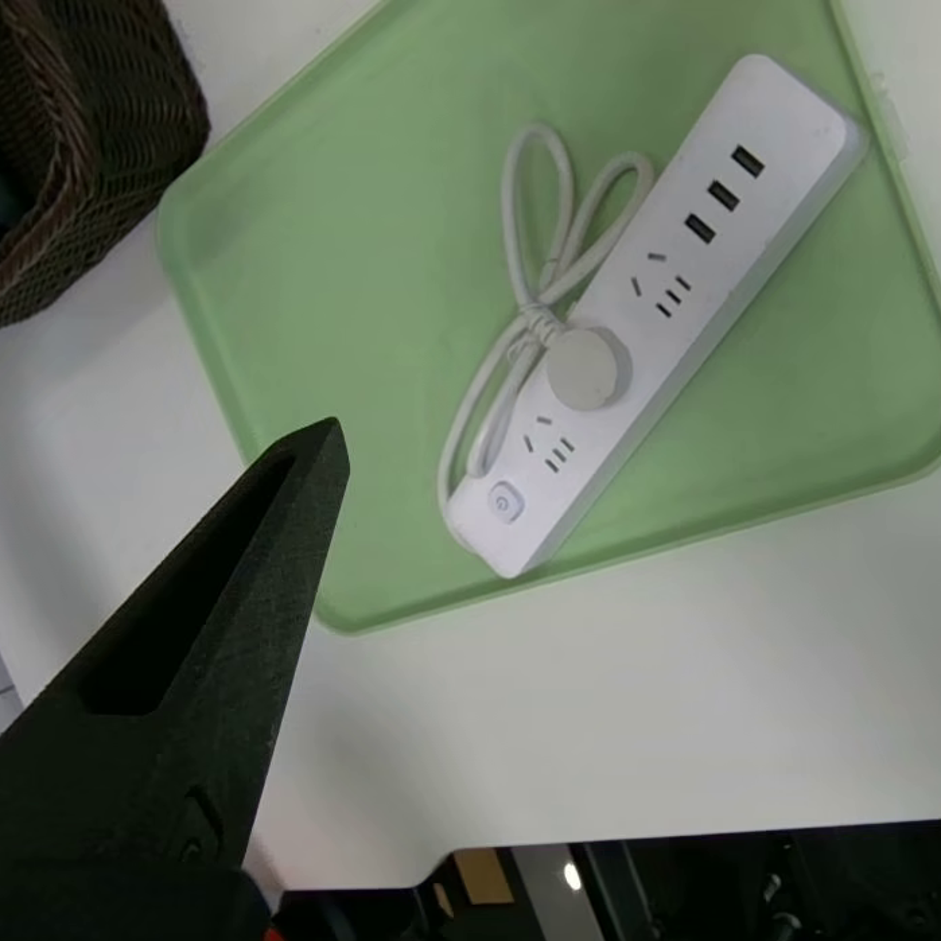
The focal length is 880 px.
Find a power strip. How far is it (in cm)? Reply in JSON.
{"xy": [770, 152], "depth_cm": 29.7}
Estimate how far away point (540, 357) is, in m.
0.364
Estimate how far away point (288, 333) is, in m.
0.474
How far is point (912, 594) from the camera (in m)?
0.341
